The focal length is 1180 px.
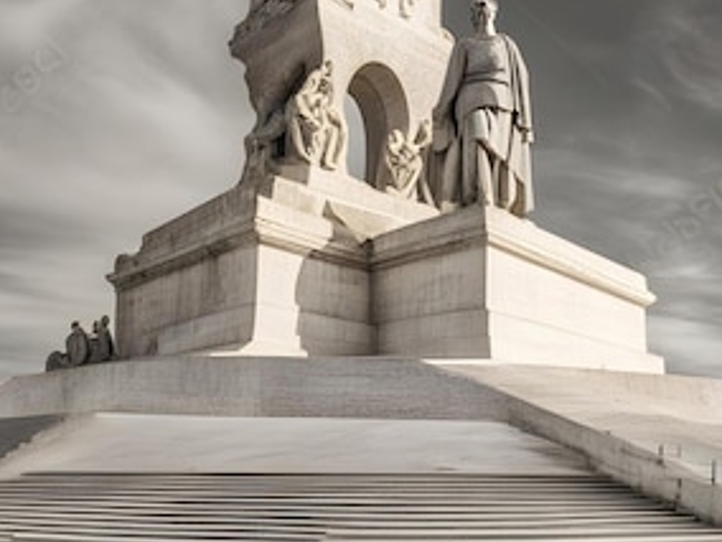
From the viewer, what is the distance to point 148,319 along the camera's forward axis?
95.0 ft

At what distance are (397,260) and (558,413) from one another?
386 inches

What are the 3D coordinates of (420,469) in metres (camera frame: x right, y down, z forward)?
(0.73, 2.40, 14.41)

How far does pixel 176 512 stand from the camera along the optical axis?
1327 cm

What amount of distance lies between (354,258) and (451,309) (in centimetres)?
339

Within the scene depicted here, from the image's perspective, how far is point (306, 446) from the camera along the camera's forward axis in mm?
15550

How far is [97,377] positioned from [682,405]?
9.90 meters

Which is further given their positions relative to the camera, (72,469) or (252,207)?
(252,207)

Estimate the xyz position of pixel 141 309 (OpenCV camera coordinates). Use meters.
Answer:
(-5.29, 0.91, 29.49)

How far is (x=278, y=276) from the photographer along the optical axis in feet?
81.3

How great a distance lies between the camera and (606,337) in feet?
89.2

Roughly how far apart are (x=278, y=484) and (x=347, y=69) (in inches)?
694

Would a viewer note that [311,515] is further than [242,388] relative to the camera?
No

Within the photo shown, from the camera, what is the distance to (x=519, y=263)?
23996 mm

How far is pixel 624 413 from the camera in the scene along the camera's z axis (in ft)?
53.9

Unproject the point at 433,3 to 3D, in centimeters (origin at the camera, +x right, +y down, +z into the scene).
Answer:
(205, -757, 3336)

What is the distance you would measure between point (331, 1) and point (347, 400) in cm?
1407

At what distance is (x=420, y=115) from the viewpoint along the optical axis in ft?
105

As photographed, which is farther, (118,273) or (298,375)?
(118,273)

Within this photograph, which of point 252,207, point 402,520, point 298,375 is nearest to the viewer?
point 402,520

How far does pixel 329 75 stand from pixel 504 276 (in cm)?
821

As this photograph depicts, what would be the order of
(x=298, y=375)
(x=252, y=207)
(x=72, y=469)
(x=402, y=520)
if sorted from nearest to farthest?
(x=402, y=520) → (x=72, y=469) → (x=298, y=375) → (x=252, y=207)

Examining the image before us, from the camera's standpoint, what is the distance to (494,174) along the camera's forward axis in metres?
24.8
